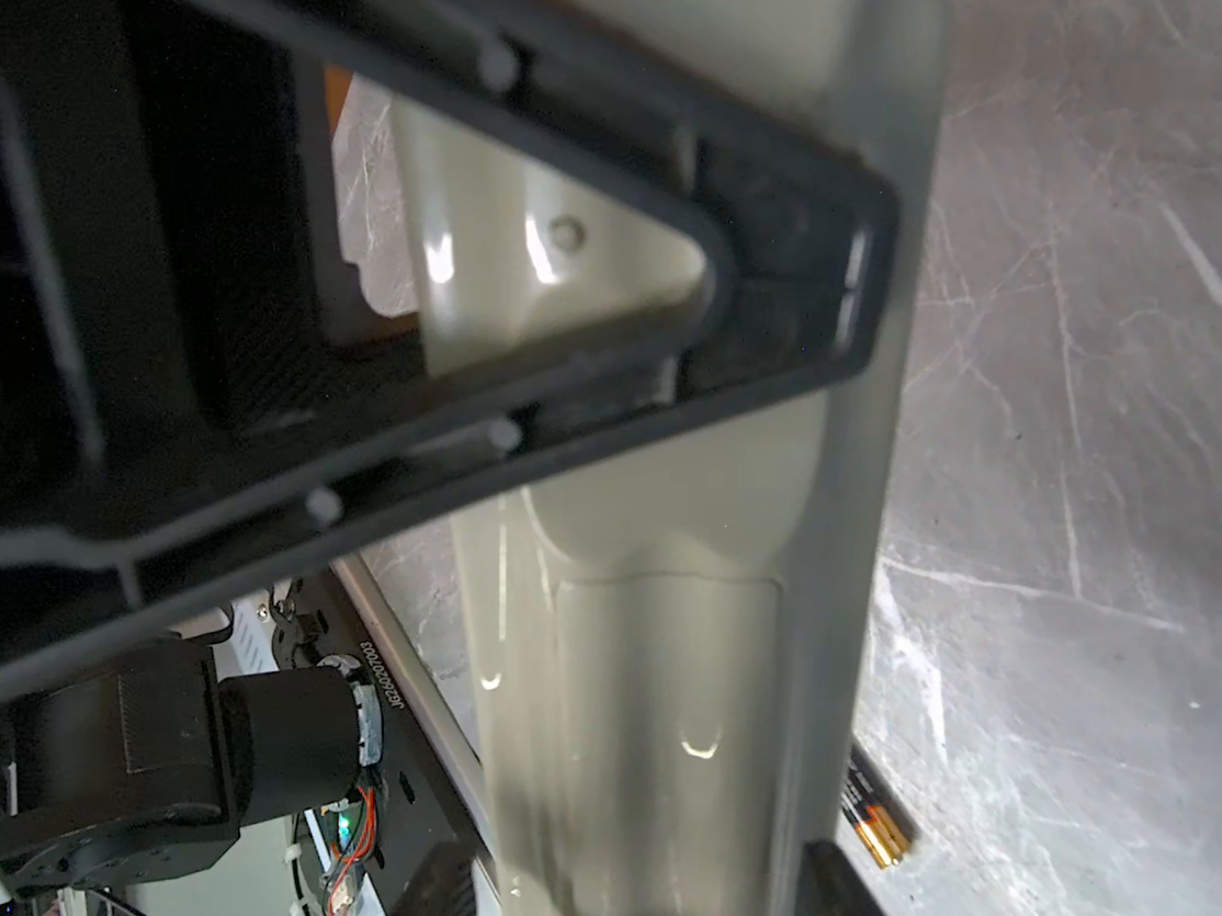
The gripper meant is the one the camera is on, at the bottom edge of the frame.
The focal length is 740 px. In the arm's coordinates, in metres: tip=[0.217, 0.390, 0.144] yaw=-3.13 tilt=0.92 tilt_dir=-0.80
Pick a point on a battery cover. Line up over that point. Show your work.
Battery cover: pixel (667, 732)
Where the gripper would land: (637, 879)
Error right in the image ~ 0.011 m
Error up in the image ~ 0.019 m
Image right, in the arm's axes = (cos(yaw), sin(yaw)) = (cos(-3.13), sin(-3.13)) = (-1.000, -0.012)
Image up, in the arm's axes = (-sin(yaw), cos(yaw)) = (0.012, -1.000)
Move = error right * image right + error up * image up = 0.011 * (-1.000, -0.012) + 0.019 * (0.012, -1.000) = (-0.011, -0.019) m
New position = tip + move = (0.217, 0.390) + (-0.011, -0.019) = (0.206, 0.371) m
Length of the move = sqrt((-0.011)**2 + (-0.019)**2) = 0.022 m
Lined up before moving (within 0.02 m)? 0.022 >= 0.02, so no
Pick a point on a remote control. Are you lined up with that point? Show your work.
Remote control: pixel (678, 619)
Where the gripper would land: (637, 879)
Error right in the image ~ 0.016 m
Error up in the image ~ 0.032 m
Image right, in the arm's axes = (cos(yaw), sin(yaw)) = (cos(-3.13), sin(-3.13)) = (-1.000, -0.012)
Image up, in the arm's axes = (-sin(yaw), cos(yaw)) = (0.012, -1.000)
Move = error right * image right + error up * image up = 0.016 * (-1.000, -0.012) + 0.032 * (0.012, -1.000) = (-0.016, -0.032) m
New position = tip + move = (0.217, 0.390) + (-0.016, -0.032) = (0.201, 0.358) m
Length of the move = sqrt((-0.016)**2 + (-0.032)**2) = 0.036 m
Lined up (within 0.02 m)? 0.036 >= 0.02, so no
